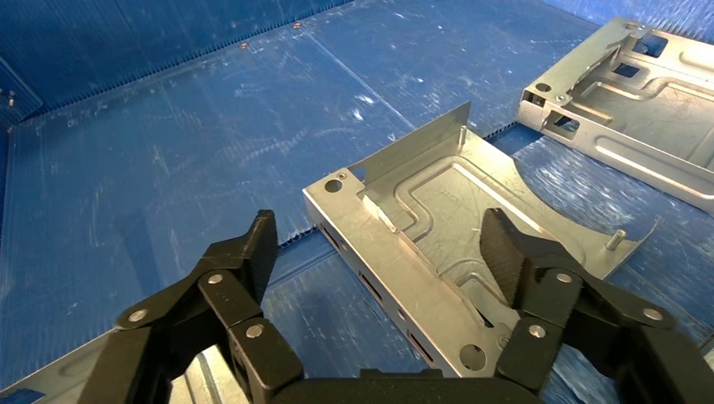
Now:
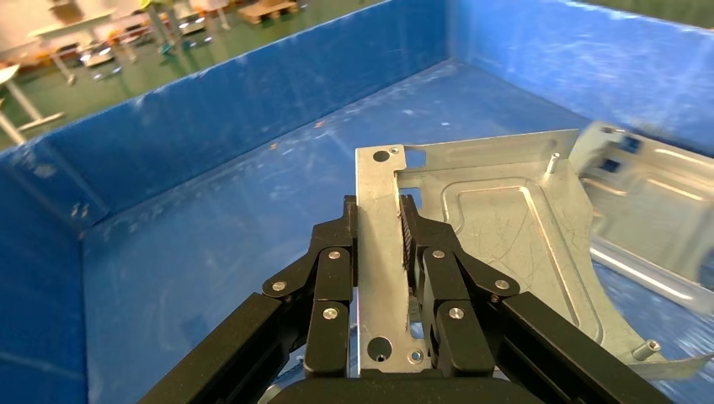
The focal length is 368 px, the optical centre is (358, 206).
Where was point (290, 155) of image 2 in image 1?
[262, 53]
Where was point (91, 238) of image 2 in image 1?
[20, 132]
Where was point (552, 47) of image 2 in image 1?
out of view
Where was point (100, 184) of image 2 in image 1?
[29, 68]
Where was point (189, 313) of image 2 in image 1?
[126, 209]
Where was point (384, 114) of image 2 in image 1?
[371, 16]
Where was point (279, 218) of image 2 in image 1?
[242, 115]
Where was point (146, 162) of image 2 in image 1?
[88, 46]
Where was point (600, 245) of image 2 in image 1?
[613, 141]
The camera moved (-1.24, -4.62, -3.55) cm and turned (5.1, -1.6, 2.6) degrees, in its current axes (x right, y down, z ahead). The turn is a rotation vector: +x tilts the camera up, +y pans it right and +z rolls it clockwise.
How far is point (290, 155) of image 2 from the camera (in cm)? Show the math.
In image 1: (262, 53)
Lens distortion: small
Without the rotation = (262, 53) rotated by (-5.1, 1.6, -2.6) degrees = (270, 95)
Disparity in y = 95 - 155 = -60 px
Pixels from centre = 95 - 206 = -111 px
Depth = (focal length · move down - pixels from centre · move ahead) / disparity = (368 · (-4.62) - (-111) · (-3.55)) / (-60) = (-1700.16 - 394.05) / (-60) = -2094.21 / (-60) = 34.9 cm
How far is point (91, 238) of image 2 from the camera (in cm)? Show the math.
In image 1: (20, 132)
Lens distortion: small
Without the rotation = (20, 132) rotated by (-5.1, 1.6, -2.6) degrees = (40, 181)
Disparity in y = 181 - 238 = -57 px
Pixels from centre = 181 - 206 = -25 px
Depth = (focal length · move down - pixels from centre · move ahead) / disparity = (368 · (-4.62) - (-25) · (-3.55)) / (-57) = (-1700.16 - 88.75) / (-57) = -1788.91 / (-57) = 31.4 cm
